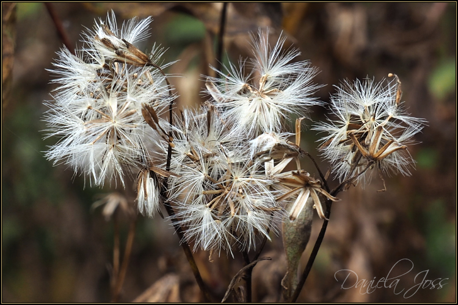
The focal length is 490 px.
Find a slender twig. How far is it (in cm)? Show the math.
Location: (171, 210)
Edges: (154, 65), (206, 299)
Size in the image = √((206 - 154)² + (299 - 65)²) = 240 px
Actual size ≈ 4.6 cm
Depth = focal length · actual size / size in the image = 490 · 4.6 / 240 = 9.4 cm
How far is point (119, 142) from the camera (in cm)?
9.1
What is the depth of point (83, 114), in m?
0.093
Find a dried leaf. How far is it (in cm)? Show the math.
Location: (295, 245)
Edges: (285, 299), (309, 197)
Size in the image = √((309 - 285)² + (299 - 197)²) = 105 px
Actual size ≈ 2.0 cm
Depth = focal length · actual size / size in the image = 490 · 2.0 / 105 = 9.3 cm
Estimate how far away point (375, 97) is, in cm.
9.8
